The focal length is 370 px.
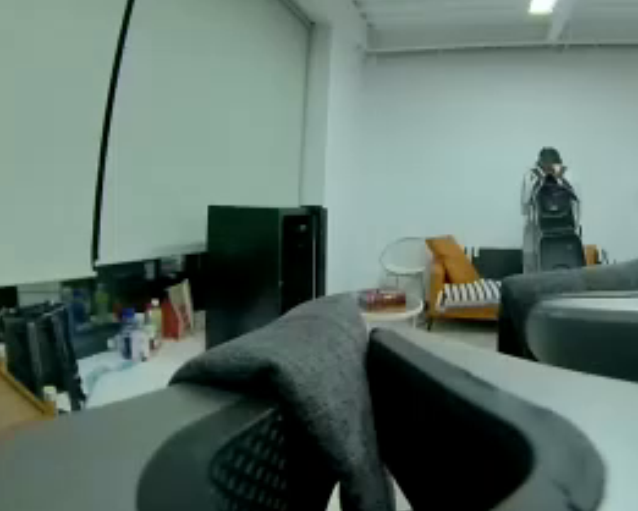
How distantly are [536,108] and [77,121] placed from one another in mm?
3539

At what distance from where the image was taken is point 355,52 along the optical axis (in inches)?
124.40

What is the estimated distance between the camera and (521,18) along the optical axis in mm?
2671

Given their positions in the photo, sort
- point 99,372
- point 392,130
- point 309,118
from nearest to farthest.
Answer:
point 99,372, point 309,118, point 392,130

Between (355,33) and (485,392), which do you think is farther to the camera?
(355,33)

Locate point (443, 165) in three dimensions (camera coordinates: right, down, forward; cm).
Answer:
(119.2, -83.3, 332.4)

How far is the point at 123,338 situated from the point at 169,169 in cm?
75.3

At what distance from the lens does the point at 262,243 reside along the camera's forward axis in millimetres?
1494

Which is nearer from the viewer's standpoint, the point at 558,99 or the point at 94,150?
the point at 94,150

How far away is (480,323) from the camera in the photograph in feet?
9.930

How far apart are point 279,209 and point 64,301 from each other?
3.822 ft

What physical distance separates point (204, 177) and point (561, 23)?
3.132 m

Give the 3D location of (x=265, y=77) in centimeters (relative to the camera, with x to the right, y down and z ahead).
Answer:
(-37.9, -114.6, 222.3)

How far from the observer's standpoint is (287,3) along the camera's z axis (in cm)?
227.3

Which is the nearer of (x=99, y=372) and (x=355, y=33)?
(x=99, y=372)

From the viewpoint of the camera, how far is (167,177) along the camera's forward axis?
1633mm

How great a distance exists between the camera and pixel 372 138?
353.5 centimetres

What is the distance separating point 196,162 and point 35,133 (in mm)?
824

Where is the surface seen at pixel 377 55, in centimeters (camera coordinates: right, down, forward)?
(59.2, -207.7, 342.7)

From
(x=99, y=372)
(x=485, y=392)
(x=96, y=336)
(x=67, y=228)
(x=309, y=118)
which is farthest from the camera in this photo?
(x=309, y=118)

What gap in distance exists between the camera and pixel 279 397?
8.5 centimetres

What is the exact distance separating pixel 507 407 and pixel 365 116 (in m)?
3.778

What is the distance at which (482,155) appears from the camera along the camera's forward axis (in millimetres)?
3177
